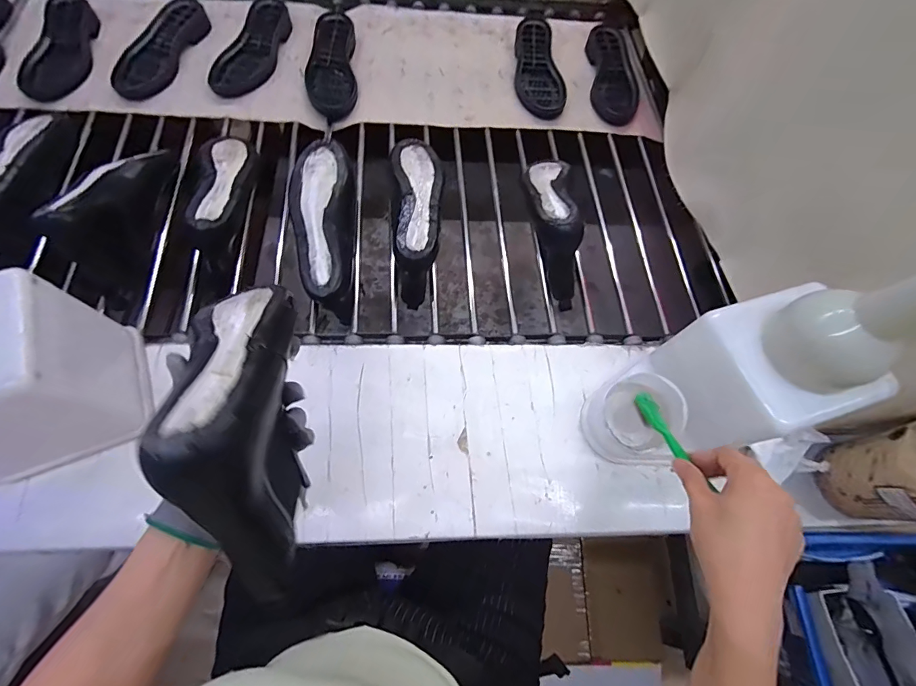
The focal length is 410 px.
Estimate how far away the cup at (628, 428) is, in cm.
47.2
